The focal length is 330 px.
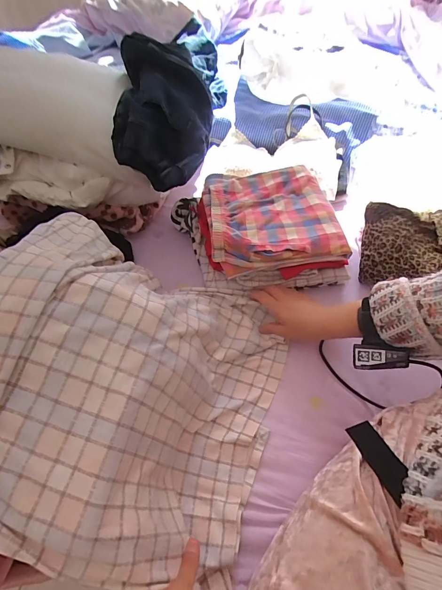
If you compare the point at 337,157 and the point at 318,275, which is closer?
the point at 318,275

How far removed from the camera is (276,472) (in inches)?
18.55

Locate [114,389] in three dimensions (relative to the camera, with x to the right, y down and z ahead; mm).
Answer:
(-120, 107, 367)

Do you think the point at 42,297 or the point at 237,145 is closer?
the point at 42,297

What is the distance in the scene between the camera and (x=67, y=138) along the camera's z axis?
1.896 ft

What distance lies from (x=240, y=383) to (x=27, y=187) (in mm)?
564

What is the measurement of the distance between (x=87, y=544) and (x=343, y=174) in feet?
2.57

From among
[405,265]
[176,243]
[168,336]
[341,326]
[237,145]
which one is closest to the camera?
[168,336]

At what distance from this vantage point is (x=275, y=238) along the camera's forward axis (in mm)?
558

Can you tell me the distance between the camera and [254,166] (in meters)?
0.81

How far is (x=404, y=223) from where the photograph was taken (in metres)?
0.58

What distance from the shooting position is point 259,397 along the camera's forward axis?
1.701ft

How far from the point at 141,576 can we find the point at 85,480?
0.396 feet

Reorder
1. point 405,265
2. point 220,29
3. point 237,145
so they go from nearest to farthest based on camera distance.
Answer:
point 405,265
point 237,145
point 220,29

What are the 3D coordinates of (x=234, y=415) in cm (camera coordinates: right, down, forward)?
(2.1, 18.6, 50.3)

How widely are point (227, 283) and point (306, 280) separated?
143 mm

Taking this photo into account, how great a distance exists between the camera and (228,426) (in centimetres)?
49.5

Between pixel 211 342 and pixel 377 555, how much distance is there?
0.32m

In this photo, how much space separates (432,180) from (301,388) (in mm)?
631

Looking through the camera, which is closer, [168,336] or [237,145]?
[168,336]

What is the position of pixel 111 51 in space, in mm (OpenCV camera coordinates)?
(-346, -769, 1031)

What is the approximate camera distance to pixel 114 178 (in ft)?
2.01

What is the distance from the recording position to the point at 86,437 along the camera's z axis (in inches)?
13.67
